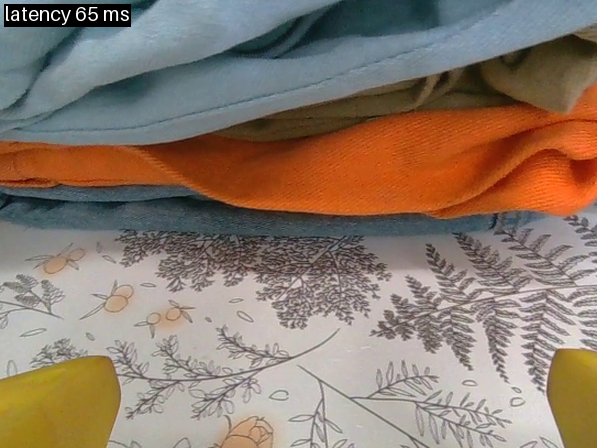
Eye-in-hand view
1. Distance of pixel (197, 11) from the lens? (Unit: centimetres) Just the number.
10.0
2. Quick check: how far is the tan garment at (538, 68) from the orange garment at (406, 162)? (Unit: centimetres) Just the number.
5.0
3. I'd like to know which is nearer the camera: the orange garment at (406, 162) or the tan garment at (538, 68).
tan garment
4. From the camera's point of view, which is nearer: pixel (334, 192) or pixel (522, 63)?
pixel (522, 63)
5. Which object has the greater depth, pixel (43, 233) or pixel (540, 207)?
pixel (43, 233)
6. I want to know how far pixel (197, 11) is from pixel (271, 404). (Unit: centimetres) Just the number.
13.4
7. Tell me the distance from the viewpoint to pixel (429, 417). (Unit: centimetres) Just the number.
15.1
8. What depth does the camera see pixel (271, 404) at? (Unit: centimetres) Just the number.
16.2
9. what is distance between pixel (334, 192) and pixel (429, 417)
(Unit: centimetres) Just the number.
8.8
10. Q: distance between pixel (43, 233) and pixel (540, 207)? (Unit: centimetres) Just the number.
24.5
